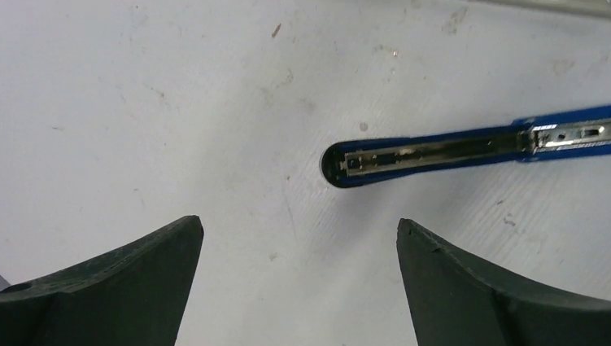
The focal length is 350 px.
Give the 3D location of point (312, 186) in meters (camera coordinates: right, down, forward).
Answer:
(0.006, 0.011, 0.299)

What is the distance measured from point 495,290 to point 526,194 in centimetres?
21.8

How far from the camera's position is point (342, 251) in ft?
0.966

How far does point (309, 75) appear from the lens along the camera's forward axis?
0.294 meters

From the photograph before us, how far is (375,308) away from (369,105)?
16.7cm

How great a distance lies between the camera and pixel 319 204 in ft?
0.977

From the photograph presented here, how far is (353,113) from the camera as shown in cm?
28.6

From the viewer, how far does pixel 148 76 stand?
337 mm

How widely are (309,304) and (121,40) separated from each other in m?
0.305

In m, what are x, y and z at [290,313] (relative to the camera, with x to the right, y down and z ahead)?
(-0.013, 0.126, 0.311)

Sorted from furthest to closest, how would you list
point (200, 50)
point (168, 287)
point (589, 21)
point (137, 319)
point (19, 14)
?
1. point (19, 14)
2. point (200, 50)
3. point (589, 21)
4. point (168, 287)
5. point (137, 319)

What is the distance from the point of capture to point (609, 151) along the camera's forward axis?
238mm

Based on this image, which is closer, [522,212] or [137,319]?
[137,319]

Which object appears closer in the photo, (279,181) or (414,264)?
(414,264)

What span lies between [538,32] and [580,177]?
0.349 feet

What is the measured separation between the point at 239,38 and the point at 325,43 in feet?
0.254

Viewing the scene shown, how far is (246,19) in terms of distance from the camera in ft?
1.006

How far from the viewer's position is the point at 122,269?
3.47 inches

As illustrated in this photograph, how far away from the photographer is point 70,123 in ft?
1.200

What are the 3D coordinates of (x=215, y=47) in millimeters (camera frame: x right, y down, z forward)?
(-80, -111, 317)

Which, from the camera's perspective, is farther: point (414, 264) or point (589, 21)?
point (589, 21)

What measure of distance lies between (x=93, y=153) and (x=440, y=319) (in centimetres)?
37.1

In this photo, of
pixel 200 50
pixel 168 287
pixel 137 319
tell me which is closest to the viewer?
pixel 137 319
